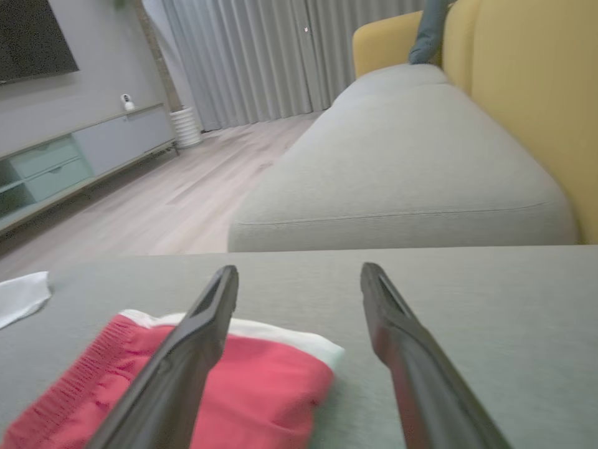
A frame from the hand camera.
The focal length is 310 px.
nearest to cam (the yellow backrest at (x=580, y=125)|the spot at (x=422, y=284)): spot at (x=422, y=284)
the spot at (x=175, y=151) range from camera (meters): 3.2
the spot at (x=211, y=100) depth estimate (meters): 3.9
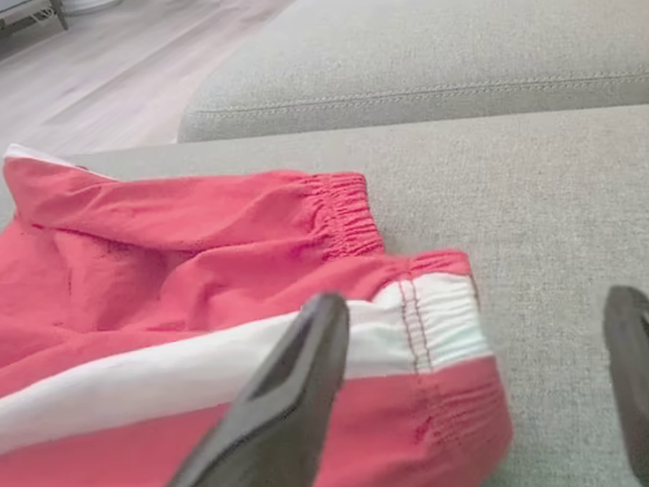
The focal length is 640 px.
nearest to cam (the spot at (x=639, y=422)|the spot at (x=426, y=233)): spot at (x=639, y=422)
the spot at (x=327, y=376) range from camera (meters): 0.1
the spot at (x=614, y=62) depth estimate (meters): 0.5
